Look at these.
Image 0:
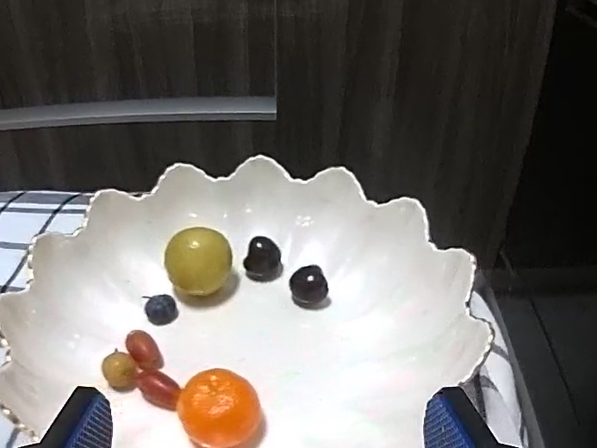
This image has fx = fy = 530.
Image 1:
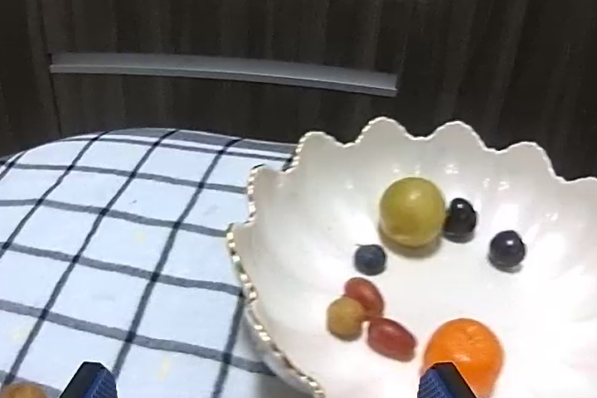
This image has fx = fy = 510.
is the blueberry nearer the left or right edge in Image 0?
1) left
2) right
1) left
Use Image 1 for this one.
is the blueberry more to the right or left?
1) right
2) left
1) right
